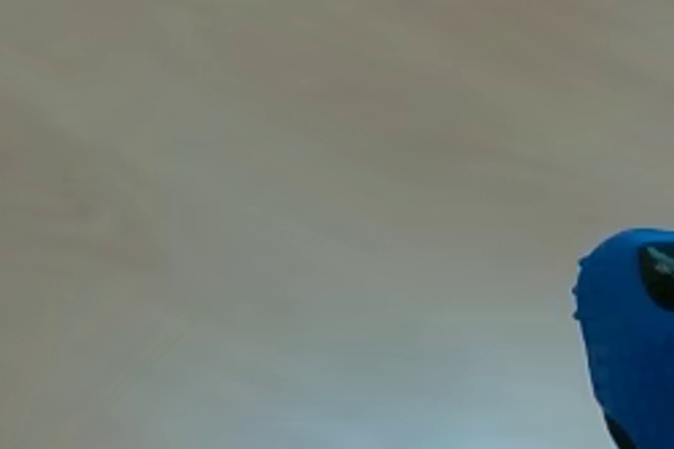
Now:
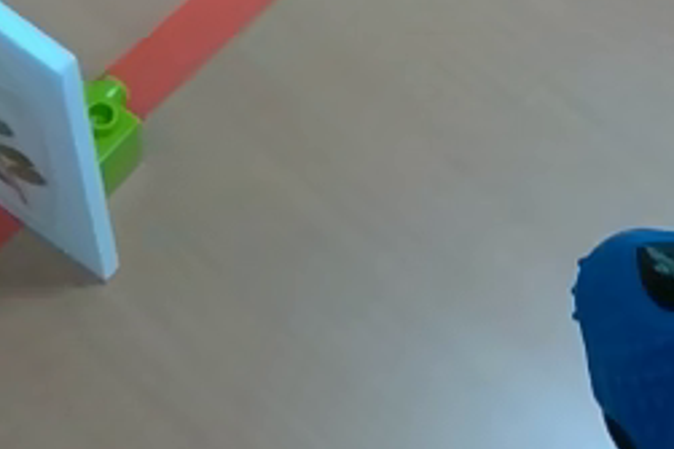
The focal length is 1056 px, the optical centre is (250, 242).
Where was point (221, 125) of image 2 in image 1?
out of view
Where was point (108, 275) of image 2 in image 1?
out of view
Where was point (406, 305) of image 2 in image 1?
out of view
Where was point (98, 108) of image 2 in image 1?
out of view
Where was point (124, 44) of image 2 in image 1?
out of view
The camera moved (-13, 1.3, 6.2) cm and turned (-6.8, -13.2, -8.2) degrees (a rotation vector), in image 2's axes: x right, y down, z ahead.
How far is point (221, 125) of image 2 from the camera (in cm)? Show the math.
Same point in image 1: out of view, so can't triangulate
Depth by eye: about 31.3 cm
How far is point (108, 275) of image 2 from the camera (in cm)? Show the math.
Same point in image 1: out of view, so can't triangulate
Depth by eye: about 29.2 cm
